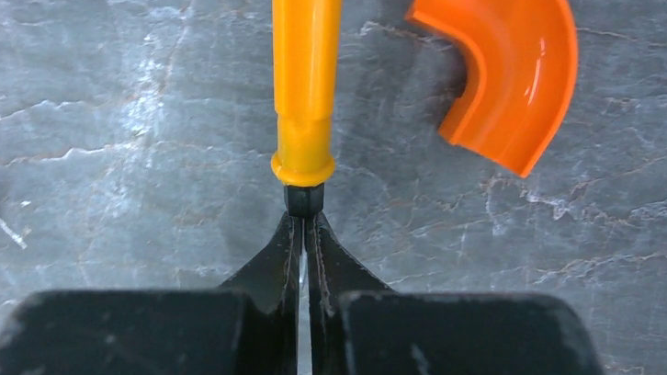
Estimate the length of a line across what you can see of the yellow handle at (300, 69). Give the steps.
True size ≈ 1.5 cm
Endpoints: (274, 69), (335, 69)
Apparent size = 335 - 274 = 61 px
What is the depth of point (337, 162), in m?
0.17
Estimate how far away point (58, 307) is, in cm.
3.3
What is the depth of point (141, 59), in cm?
15.7
